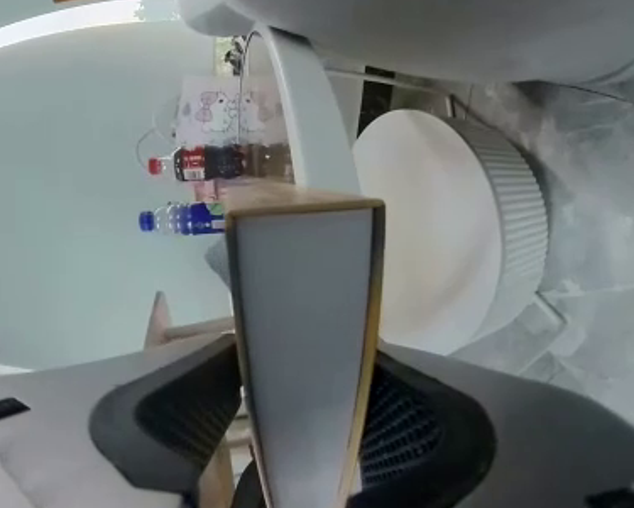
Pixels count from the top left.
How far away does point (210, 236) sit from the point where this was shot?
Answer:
38.5 in.
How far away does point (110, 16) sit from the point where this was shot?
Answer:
16.8 in.
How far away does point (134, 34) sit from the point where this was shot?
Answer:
19.8 in.
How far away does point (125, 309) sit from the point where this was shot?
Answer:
40.1 in.
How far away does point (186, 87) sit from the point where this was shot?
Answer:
25.3 in.
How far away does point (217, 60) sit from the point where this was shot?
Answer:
25.8 in.
